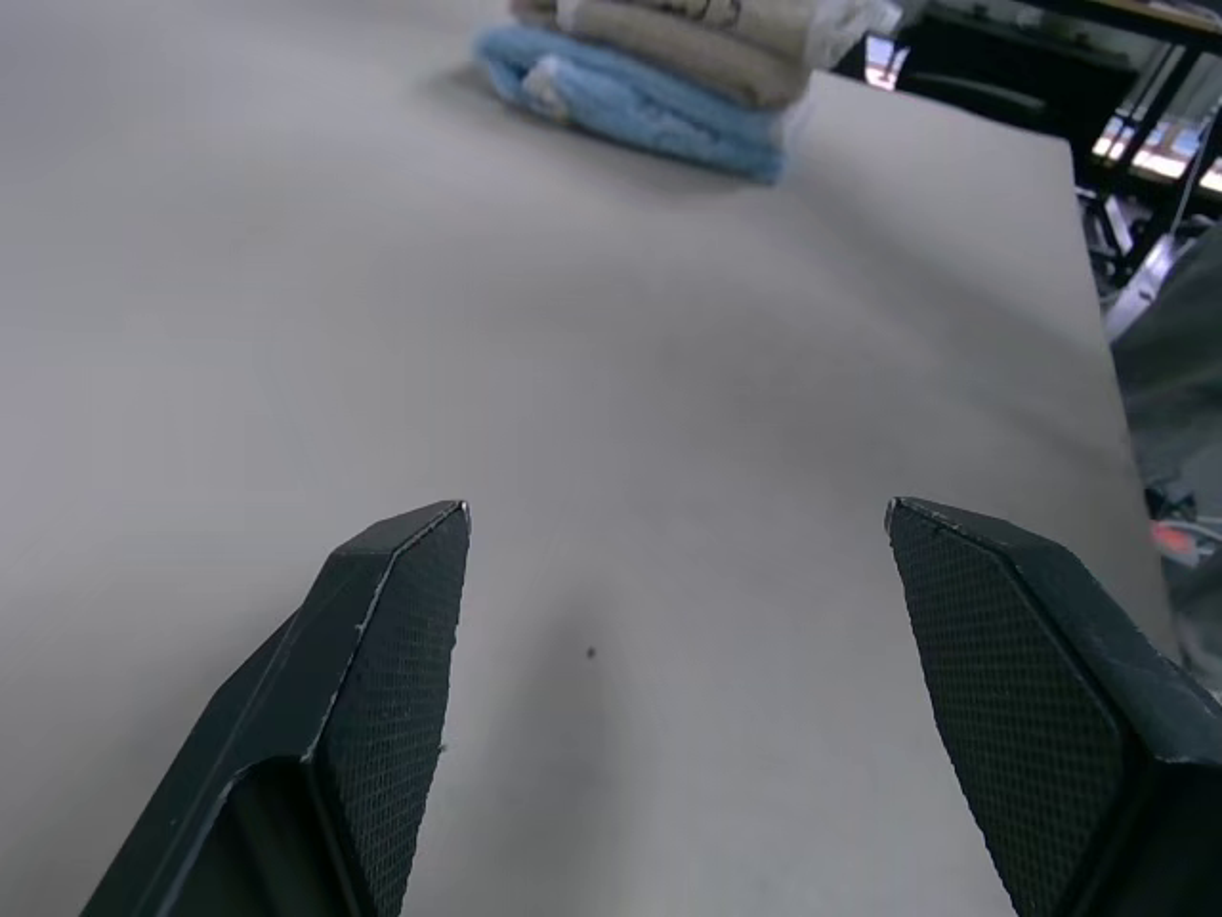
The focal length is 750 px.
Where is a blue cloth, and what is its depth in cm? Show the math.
Position in the image: (592, 86)
Edge pixels: (475, 50), (779, 149)
Span in the image = sqrt((779 - 475)**2 + (149 - 50)**2) = 320 px
True span ~ 16.5 cm
Distance = focal length * true span / span in the image = 750 * 16.5 / 320 = 38.7 cm
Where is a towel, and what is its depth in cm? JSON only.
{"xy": [690, 48], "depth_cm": 35.3}
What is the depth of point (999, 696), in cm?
7.3
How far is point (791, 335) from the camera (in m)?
0.26
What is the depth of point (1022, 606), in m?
0.07
